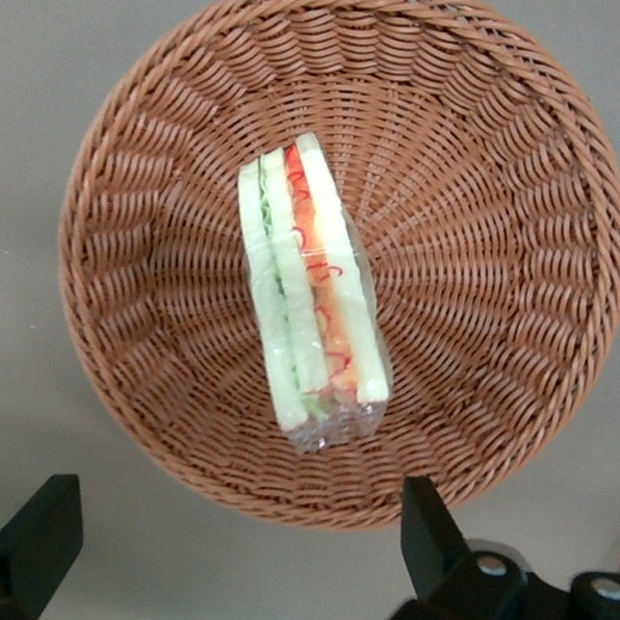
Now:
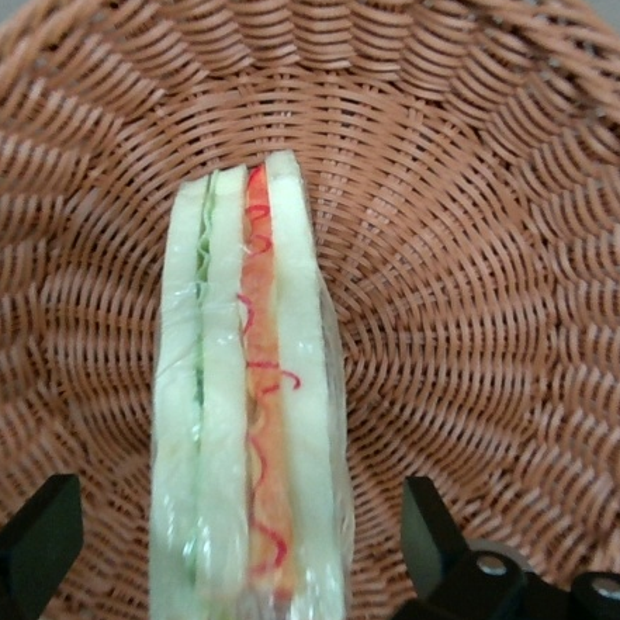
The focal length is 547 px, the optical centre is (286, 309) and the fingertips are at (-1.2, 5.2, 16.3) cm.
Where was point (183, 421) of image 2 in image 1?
[274, 305]
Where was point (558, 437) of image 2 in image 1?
[533, 306]
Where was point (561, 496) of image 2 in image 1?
[539, 346]
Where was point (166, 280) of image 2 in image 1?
[244, 228]
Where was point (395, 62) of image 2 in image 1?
[372, 60]
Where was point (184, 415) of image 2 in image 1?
[274, 302]
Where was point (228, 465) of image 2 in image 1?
[307, 323]
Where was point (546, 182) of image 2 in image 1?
[491, 124]
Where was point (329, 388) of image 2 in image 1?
[361, 271]
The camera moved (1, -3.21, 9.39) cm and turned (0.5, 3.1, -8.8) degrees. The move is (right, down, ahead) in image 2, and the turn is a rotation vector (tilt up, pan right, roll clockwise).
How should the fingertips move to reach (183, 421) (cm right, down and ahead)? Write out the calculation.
In image 1: (274, 305)
Lens distortion: small
Without the rotation = (274, 305) rotated by (-0.5, -3.1, 8.8) degrees = (245, 306)
Parallax in y = 306 - 421 = -115 px
Pixels from centre = 306 - 309 = -3 px
Depth = (focal length * move down - pixels from centre * move ahead) / parallax = (547 * (-3.21) - (-3) * 9.39) / (-115) = (-1755.87 - (-28.17)) / (-115) = -1727.7 / (-115) = 15.0 cm
Right of the camera = (x - centre x) * depth / focal length = (183 - 286) * 15.0 / 547 = -2.8 cm
Down from the camera = (y - centre y) * depth / focal length = (421 - 309) * 15.0 / 547 = 3.1 cm
From the fingertips = (right, down, depth) - fingertips = (-2.8, 3.1, 15.0) - (-1.2, 5.2, 16.3) = (-1.6, -2.1, -1.3) cm
Between the fingers? no
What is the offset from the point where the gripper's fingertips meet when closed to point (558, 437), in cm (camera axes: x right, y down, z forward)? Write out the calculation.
In image 1: (533, 306)
Lens distortion: small
Without the rotation = (533, 306) rotated by (-0.5, -3.1, 8.8) degrees = (496, 346)
Parallax in y = 346 - 437 = -91 px
Pixels from centre = 346 - 309 = 37 px
Depth = (focal length * move down - pixels from centre * move ahead) / parallax = (547 * (-3.21) - 37 * 9.39) / (-91) = (-1755.87 - 347.43) / (-91) = -2103.3 / (-91) = 23.1 cm
Right of the camera = (x - centre x) * depth / focal length = (558 - 286) * 23.1 / 547 = 11.5 cm
Down from the camera = (y - centre y) * depth / focal length = (437 - 309) * 23.1 / 547 = 5.4 cm
From the fingertips = (right, down, depth) - fingertips = (11.5, 5.4, 23.1) - (-1.2, 5.2, 16.3) = (12.7, 0.2, 6.8) cm
Between the fingers? no
